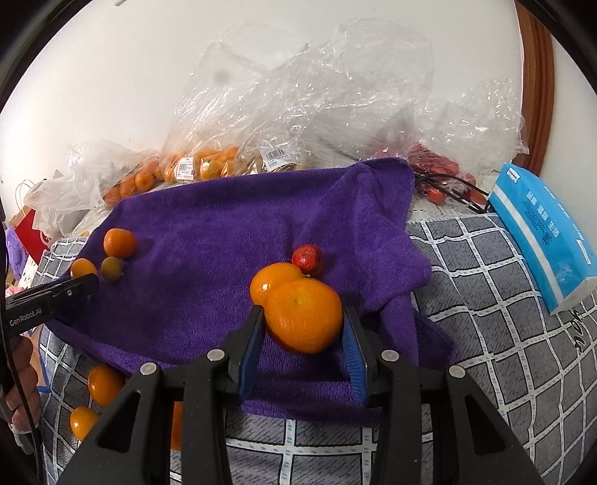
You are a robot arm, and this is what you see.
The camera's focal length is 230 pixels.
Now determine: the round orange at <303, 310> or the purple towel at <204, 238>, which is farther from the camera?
The purple towel is the farther one.
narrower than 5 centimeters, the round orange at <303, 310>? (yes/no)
Yes
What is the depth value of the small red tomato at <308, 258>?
That's 15.9 centimeters.
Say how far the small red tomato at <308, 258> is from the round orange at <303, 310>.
The distance is about 6.1 centimeters.
